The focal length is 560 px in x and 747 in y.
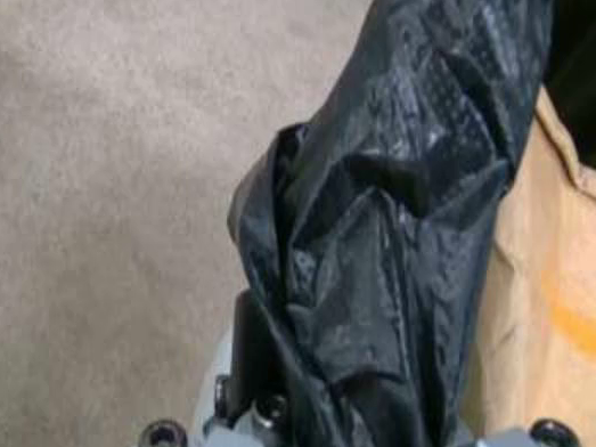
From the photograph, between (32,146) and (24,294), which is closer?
(24,294)

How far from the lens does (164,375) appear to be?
593 mm

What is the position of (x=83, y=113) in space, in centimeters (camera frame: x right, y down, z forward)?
(-29.7, -11.4, 76.3)

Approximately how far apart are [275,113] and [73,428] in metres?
0.578

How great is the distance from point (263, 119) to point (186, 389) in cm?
45.6

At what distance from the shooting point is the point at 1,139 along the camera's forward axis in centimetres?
67.0

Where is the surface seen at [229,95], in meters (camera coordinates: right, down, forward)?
(-0.117, -0.162, 0.953)

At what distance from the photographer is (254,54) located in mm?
1072

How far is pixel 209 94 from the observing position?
3.051ft

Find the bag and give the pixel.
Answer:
[382,245]

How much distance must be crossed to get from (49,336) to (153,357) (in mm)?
109

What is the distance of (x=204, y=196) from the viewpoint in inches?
30.80

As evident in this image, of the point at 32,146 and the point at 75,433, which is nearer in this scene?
the point at 75,433

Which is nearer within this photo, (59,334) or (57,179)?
(59,334)

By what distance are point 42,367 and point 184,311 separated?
0.171 metres

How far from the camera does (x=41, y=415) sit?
0.506 metres

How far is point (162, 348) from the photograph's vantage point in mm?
611

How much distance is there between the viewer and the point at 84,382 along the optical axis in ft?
1.789
